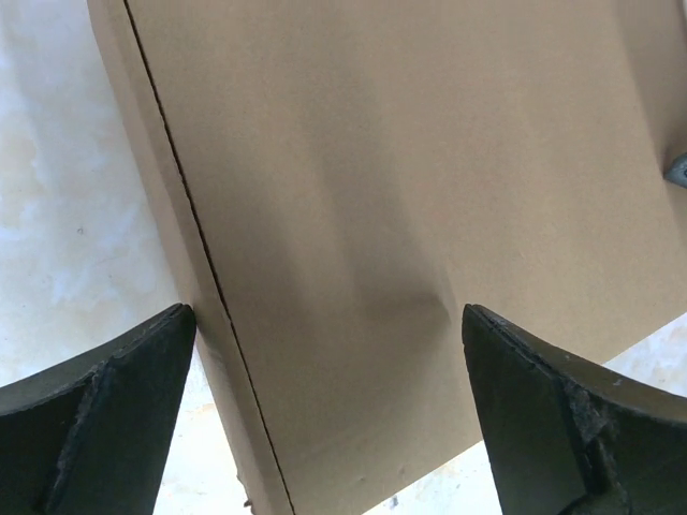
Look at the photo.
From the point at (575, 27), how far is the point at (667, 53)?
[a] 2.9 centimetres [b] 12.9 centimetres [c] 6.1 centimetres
[c] 6.1 centimetres
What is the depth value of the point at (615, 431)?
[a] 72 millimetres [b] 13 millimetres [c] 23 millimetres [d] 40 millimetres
[a] 72 millimetres
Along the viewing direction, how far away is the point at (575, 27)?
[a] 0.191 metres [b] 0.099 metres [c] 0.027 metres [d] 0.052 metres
[a] 0.191 metres
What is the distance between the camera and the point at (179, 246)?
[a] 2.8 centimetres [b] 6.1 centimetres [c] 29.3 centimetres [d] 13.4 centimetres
[d] 13.4 centimetres
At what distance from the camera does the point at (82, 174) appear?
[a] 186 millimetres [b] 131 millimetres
[a] 186 millimetres
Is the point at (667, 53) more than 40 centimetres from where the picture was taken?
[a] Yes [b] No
[b] No
